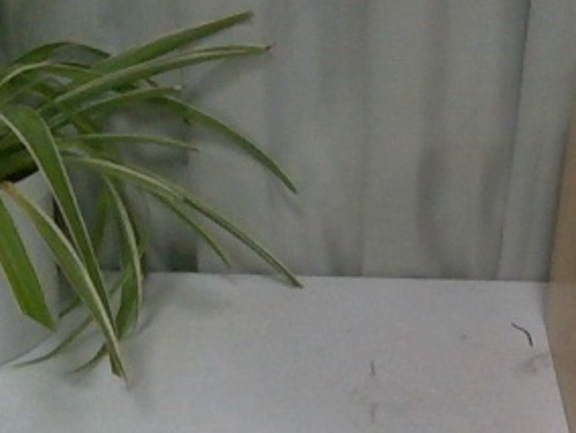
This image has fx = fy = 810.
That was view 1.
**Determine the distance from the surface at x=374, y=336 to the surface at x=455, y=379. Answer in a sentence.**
The Euclidean distance from the surface at x=374, y=336 to the surface at x=455, y=379 measures 8.2 centimetres.

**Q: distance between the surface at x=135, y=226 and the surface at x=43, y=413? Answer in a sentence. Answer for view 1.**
Measured in 3D, the distance from the surface at x=135, y=226 to the surface at x=43, y=413 is 17.3 centimetres.

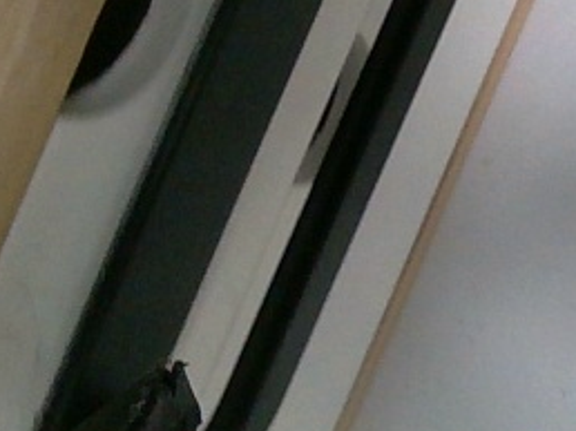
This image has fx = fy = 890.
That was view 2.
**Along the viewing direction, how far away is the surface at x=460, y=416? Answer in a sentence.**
Looking through the camera, the surface at x=460, y=416 is about 31.5 centimetres away.

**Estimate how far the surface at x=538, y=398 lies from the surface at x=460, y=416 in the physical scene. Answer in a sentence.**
The estimated distance from the surface at x=538, y=398 to the surface at x=460, y=416 is 2.9 centimetres.

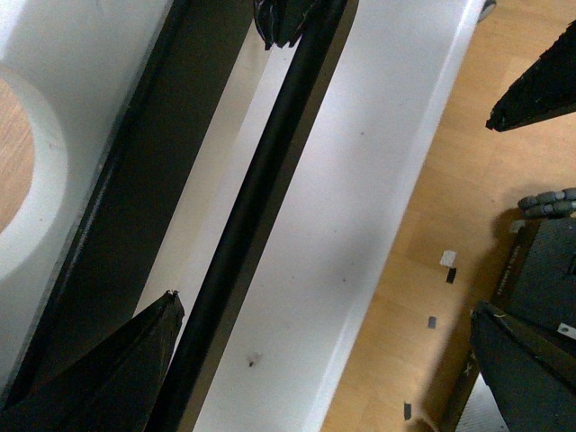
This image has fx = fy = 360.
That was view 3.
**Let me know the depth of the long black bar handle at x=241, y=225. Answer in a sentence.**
From where the picture was taken, the long black bar handle at x=241, y=225 is about 8.9 centimetres away.

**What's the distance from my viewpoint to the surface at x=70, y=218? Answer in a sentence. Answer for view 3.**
The z-distance from the camera to the surface at x=70, y=218 is 8.1 centimetres.

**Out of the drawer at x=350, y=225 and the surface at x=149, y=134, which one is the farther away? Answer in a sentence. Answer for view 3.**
Between the drawer at x=350, y=225 and the surface at x=149, y=134, the more distant from the lens is the drawer at x=350, y=225.

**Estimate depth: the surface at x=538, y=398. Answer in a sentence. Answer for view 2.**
The range from the camera to the surface at x=538, y=398 is 30.4 centimetres.

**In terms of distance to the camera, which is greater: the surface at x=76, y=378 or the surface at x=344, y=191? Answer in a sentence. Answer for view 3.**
Checking the surface at x=76, y=378 against the surface at x=344, y=191, the farther from the camera turns out to be the surface at x=344, y=191.

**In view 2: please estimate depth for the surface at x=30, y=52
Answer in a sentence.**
The surface at x=30, y=52 is at a depth of 13.4 centimetres.

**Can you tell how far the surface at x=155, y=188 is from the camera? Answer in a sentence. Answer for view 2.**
The surface at x=155, y=188 appears at a camera distance of 16.2 centimetres.

